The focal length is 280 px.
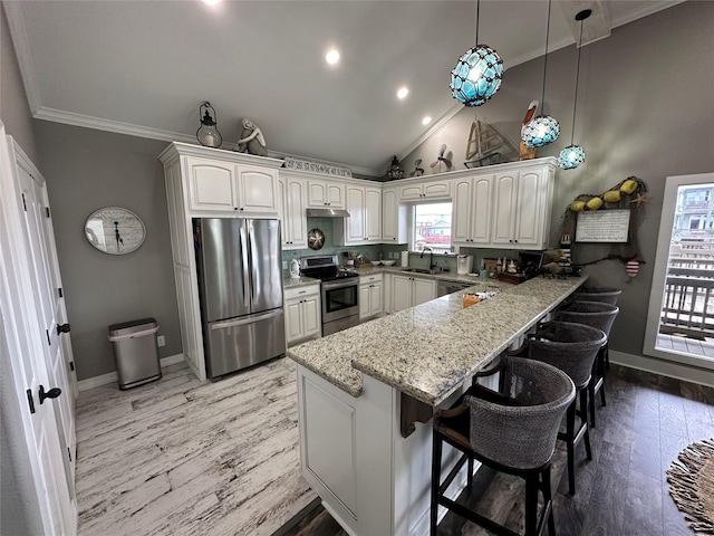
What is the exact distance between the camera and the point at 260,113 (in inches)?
131

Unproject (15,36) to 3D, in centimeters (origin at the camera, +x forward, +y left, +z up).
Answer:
(202, 246, 166)

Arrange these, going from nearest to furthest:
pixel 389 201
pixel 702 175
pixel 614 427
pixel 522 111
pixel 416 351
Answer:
pixel 416 351 → pixel 614 427 → pixel 702 175 → pixel 522 111 → pixel 389 201

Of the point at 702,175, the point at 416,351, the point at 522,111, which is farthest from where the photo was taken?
the point at 522,111

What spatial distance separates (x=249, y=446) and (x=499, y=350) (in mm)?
1991

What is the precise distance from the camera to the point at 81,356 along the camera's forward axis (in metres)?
2.94

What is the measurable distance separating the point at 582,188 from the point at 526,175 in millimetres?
687

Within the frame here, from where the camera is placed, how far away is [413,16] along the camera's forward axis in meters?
2.81

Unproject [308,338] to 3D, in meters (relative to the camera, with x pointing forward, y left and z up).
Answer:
(4.04, 0.70, -1.02)

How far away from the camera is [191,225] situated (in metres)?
2.87

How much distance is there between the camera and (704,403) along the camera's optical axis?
2646 millimetres

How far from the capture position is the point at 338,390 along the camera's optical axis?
141cm

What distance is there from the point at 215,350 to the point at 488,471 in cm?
273

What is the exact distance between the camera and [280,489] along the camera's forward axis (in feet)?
5.95

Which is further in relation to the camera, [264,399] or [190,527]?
[264,399]

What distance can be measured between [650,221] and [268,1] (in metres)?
4.39

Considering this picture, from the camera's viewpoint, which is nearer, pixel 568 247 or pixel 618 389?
pixel 618 389

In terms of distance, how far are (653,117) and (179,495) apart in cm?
543

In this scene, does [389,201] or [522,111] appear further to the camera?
[389,201]

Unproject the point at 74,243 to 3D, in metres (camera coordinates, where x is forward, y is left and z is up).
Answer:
(2.83, 2.84, 0.24)

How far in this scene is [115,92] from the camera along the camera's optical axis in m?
2.61

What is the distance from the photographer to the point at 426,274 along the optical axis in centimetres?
435

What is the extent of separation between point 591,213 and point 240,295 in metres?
4.27
